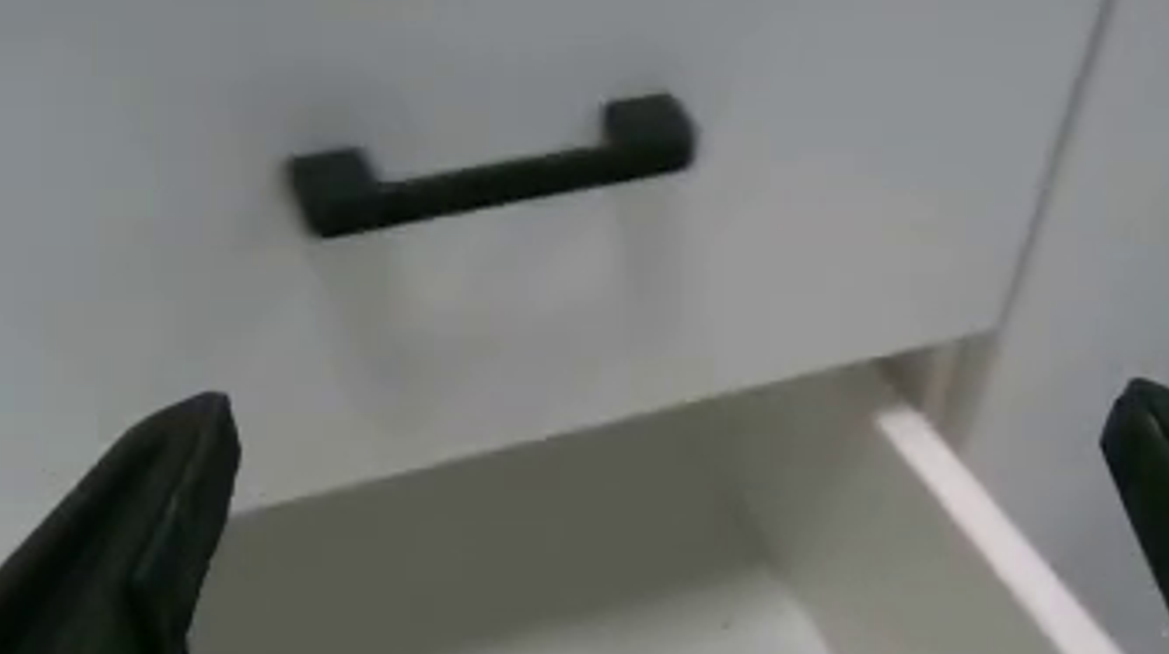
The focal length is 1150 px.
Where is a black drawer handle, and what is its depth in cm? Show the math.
Pixel: (348, 204)
Edge pixels: (295, 200), (695, 130)
Size in the image = √((695 - 295)² + (200 - 130)²) = 406 px
Real size ≈ 10.2 cm
Depth = focal length · real size / size in the image = 1150 · 10.2 / 406 = 28.9 cm
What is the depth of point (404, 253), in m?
0.305
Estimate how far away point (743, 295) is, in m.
0.360
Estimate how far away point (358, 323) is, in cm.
31.5
